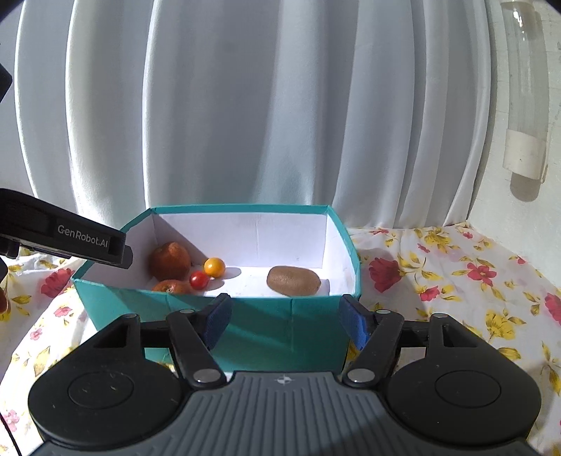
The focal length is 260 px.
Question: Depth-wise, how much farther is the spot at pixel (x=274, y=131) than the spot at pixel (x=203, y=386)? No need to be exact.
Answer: Just about 368 millimetres.

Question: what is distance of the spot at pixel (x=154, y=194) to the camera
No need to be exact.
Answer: The spot at pixel (x=154, y=194) sits about 409 millimetres away.

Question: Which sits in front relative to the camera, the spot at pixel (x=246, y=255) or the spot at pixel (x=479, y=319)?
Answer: Going with the spot at pixel (x=479, y=319).

